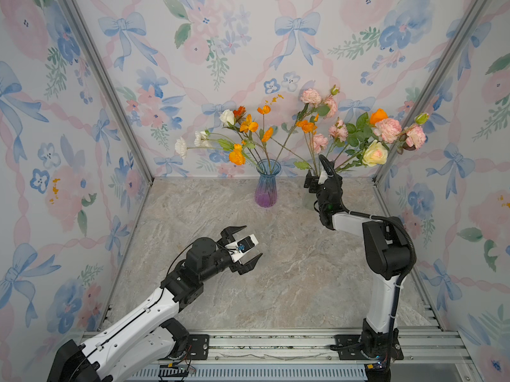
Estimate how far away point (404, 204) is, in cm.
106.7
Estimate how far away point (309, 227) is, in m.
1.052
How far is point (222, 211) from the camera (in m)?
1.104
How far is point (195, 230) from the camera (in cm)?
103.9
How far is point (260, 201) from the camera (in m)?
1.084
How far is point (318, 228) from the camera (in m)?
1.051
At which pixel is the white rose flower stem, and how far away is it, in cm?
(227, 116), 83.8 cm
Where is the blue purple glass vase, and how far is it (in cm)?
(265, 196), 108.3 cm
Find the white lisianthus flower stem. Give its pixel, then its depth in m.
(203, 138), 0.811 m
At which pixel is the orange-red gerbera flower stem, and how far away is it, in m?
(238, 115), 0.886 m
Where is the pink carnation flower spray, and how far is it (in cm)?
(329, 108), 90.7 cm
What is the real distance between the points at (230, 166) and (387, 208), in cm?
81.2
